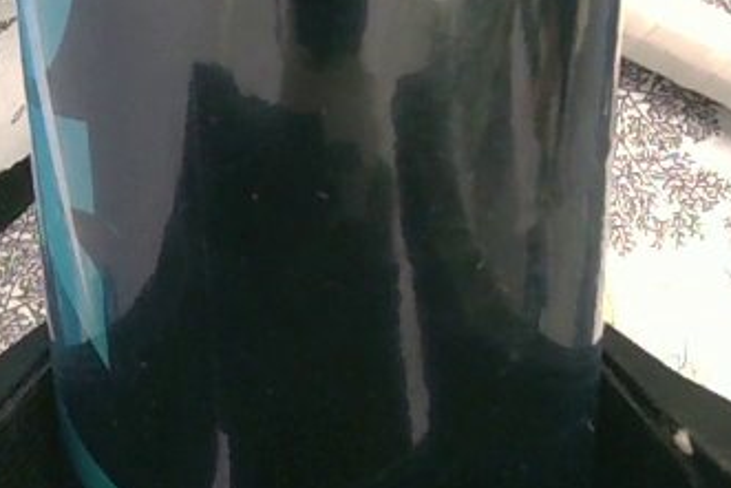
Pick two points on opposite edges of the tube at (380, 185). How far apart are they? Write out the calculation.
Actual span ≈ 5.4 cm
Edge pixels: (38, 185), (606, 185)
Span in the image = 606 − 38 = 568 px
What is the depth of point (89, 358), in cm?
9.2
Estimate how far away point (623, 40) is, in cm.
30.3
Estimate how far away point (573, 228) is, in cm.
9.1
